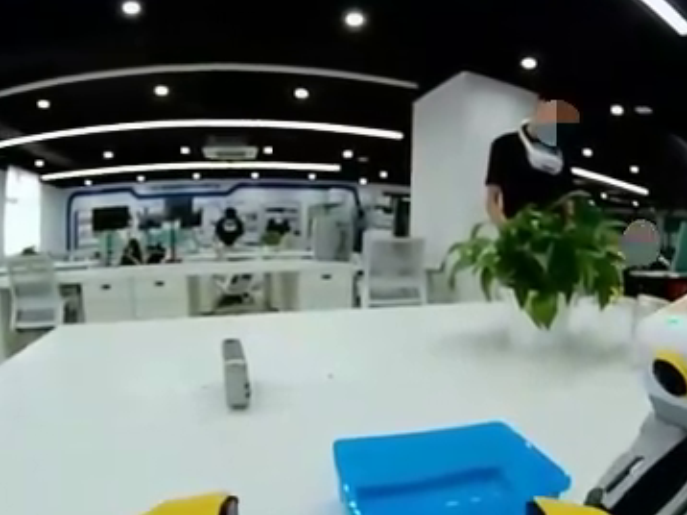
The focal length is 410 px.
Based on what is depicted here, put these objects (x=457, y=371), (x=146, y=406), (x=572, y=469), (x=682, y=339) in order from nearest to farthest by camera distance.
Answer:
(x=682, y=339), (x=572, y=469), (x=146, y=406), (x=457, y=371)

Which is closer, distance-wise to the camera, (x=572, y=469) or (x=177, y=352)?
(x=572, y=469)

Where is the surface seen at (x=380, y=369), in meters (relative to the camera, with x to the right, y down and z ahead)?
(0.062, 0.189, 0.663)

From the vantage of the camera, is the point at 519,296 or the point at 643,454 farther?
the point at 519,296

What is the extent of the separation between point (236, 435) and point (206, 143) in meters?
5.389

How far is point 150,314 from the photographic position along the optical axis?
247.6cm

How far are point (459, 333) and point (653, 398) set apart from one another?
2.543ft

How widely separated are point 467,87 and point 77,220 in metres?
5.536

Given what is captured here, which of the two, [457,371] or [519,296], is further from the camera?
[519,296]

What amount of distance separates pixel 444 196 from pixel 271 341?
302.0 centimetres

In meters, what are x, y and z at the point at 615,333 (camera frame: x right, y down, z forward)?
(0.715, 0.185, 0.886)

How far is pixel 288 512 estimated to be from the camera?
28.7cm

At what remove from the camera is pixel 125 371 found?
62.1 centimetres

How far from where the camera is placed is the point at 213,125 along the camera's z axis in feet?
16.099

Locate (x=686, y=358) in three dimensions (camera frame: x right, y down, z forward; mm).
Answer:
(140, 37, 119)

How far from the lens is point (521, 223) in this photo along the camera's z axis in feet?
2.467

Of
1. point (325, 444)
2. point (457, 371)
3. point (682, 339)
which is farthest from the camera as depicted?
point (457, 371)

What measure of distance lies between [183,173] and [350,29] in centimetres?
325.0

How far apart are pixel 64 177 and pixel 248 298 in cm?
367.2

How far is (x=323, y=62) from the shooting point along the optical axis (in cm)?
365.8

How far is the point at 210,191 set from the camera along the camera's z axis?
5.307 meters

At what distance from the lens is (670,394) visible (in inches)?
5.29

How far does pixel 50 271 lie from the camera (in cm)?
229.2
